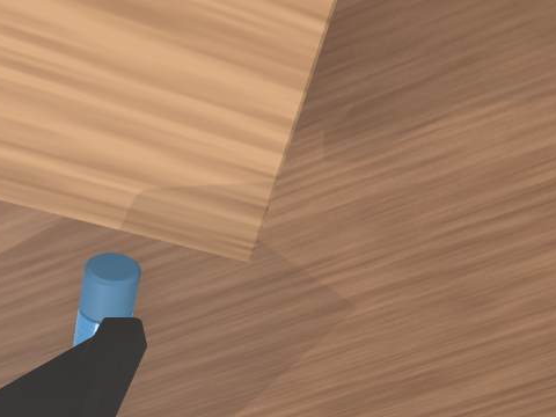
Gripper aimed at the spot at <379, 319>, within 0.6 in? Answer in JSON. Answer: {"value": false}
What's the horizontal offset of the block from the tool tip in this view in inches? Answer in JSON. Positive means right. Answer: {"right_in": -1.1}
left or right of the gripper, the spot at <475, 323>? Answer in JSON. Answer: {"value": "right"}
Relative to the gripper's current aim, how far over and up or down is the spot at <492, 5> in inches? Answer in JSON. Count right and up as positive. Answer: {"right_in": 1.1, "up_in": 2.1}
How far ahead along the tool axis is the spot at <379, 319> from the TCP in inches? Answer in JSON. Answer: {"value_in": 1.6}
